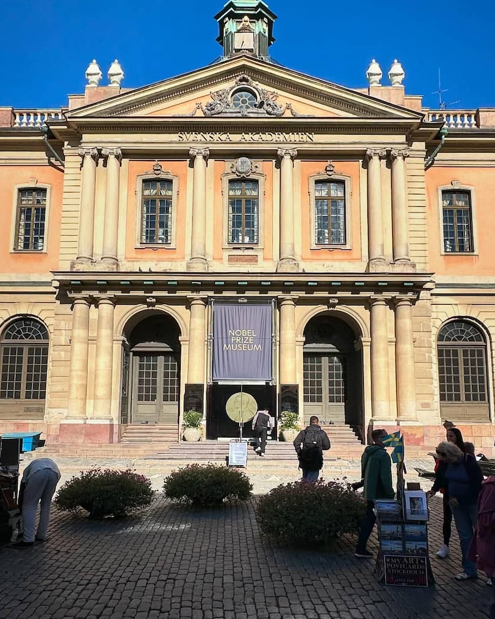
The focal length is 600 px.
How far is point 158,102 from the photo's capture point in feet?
80.8

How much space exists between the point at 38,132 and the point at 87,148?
274cm

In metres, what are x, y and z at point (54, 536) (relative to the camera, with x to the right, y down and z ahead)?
(-3.20, 3.76, 10.06)

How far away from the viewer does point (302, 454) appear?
1214 centimetres

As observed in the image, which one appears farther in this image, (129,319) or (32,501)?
(129,319)

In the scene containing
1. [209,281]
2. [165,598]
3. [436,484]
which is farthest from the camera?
[209,281]

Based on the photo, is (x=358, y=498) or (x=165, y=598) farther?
(x=358, y=498)

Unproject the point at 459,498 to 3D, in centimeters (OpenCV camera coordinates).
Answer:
(283, 253, 808)

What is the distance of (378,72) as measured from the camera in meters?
26.0

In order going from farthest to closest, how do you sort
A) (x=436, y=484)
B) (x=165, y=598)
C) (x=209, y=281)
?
(x=209, y=281) → (x=436, y=484) → (x=165, y=598)

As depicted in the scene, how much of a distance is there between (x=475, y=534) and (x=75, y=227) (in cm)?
2148

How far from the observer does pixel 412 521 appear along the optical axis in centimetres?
772

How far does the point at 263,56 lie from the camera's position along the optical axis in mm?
34224

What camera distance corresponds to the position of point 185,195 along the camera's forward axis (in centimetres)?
2457

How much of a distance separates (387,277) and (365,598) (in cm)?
1686

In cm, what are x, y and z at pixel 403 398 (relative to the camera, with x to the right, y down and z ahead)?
(591, 338, 2283)

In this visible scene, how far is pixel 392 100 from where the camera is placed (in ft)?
82.8

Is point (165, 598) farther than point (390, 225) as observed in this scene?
No

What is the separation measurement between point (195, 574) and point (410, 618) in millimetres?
2894

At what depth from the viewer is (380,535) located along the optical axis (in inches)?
305

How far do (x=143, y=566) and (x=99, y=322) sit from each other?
15.7 metres

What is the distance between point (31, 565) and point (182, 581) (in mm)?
2260

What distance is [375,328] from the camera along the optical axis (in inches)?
913
